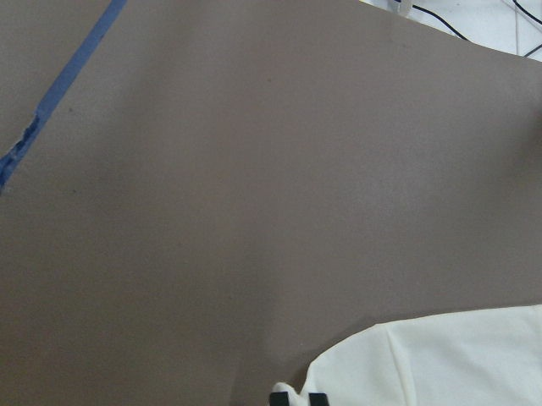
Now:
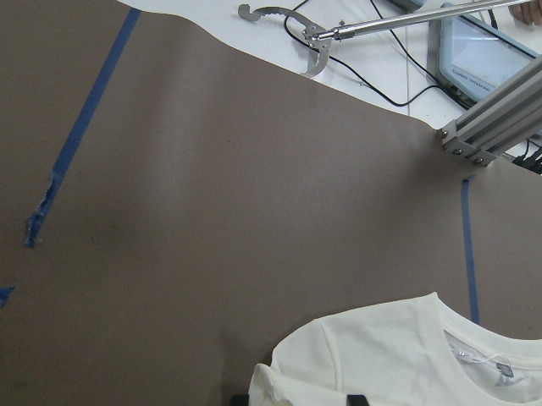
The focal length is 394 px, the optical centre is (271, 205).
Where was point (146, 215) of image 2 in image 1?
[148, 165]
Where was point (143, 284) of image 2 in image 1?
[134, 254]
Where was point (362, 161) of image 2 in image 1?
[455, 113]
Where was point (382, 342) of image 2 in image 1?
[483, 368]
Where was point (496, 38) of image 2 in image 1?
out of view
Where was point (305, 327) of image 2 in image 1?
[362, 335]
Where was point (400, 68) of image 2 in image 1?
[506, 20]
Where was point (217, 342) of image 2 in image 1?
[228, 343]
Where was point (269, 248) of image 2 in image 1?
[315, 219]
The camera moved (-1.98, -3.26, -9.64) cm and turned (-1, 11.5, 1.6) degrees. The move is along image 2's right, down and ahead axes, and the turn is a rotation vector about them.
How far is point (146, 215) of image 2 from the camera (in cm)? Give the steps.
Same point in image 1: (148, 165)
Lens distortion: small
Without the rotation = (148, 165) rotated by (1, -11.5, -1.6) degrees = (52, 159)
Parallax in x = 52 - 146 = -94 px
Pixels from centre = 52 - 271 = -219 px
Depth = (focal length * move right - pixels from centre * move ahead) / parallax = (394 * (-1.98) - (-219) * (-9.64)) / (-94) = (-780.12 - 2111.16) / (-94) = -2891.28 / (-94) = 30.8 cm
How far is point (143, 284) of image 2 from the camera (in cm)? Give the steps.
Same point in image 1: (134, 254)
Lens distortion: small
Without the rotation = (134, 254) rotated by (1, -11.5, -1.6) degrees = (39, 257)
Parallax in x = 39 - 143 = -104 px
Pixels from centre = 39 - 271 = -232 px
Depth = (focal length * move right - pixels from centre * move ahead) / parallax = (394 * (-1.98) - (-232) * (-9.64)) / (-104) = (-780.12 - 2236.48) / (-104) = -3016.6 / (-104) = 29.0 cm
